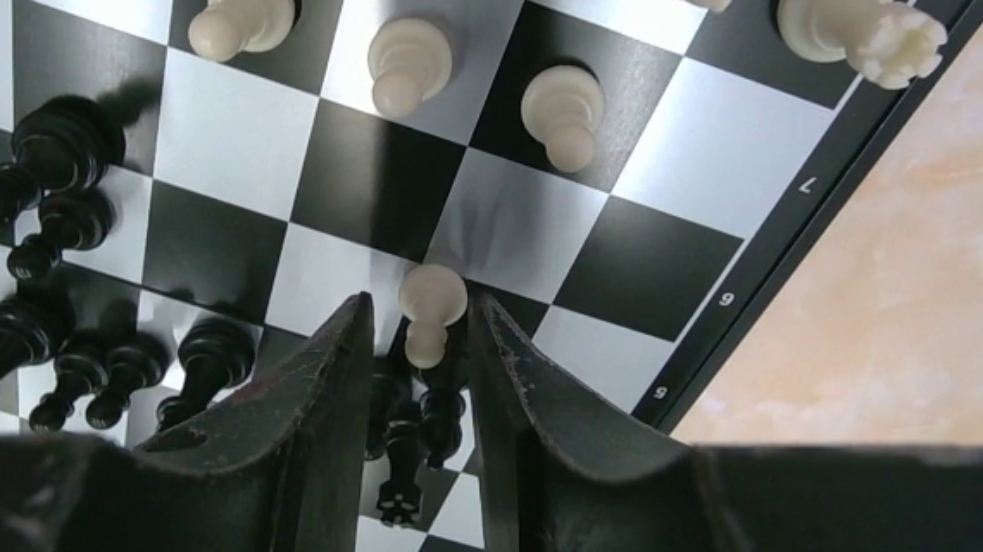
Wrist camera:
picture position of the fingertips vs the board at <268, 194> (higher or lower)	Lower.
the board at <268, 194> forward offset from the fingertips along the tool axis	1.9 cm.
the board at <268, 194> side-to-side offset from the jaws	Left: 3.3 cm.
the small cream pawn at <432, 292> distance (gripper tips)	0.4 cm.
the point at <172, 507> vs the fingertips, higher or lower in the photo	Lower.
